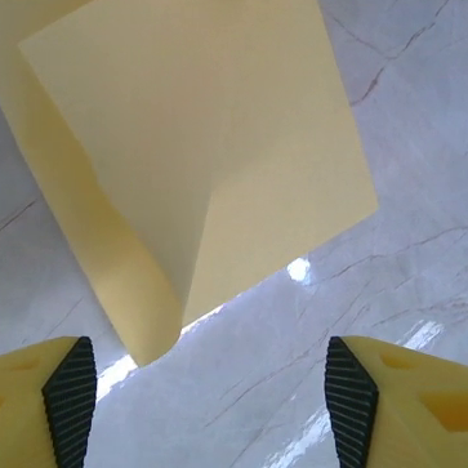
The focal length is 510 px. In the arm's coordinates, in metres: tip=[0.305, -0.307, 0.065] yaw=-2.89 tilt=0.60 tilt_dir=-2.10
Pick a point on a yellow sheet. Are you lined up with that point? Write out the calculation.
Yellow sheet: pixel (165, 79)
Going straight down, the gripper lands at: (133, 297)
Offset right in the picture ≈ 0.009 m
Offset up in the picture ≈ 0.058 m
Picture right, in the arm's axes = (cos(yaw), sin(yaw)) = (cos(-2.89), sin(-2.89)) = (-0.969, -0.249)
Picture up, in the arm's axes = (-sin(yaw), cos(yaw)) = (0.249, -0.969)
Move = offset right × picture right + offset up × picture up = 0.009 × (-0.969, -0.249) + 0.058 × (0.249, -0.969) = (0.006, -0.058) m
Goal = tip + move = (0.305, -0.307) + (0.006, -0.058) = (0.311, -0.365) m
Length of the move = √(0.006² + (-0.058)²) = 0.058 m
Lined up (within 0.02 m)? 0.058 ≥ 0.02, so no
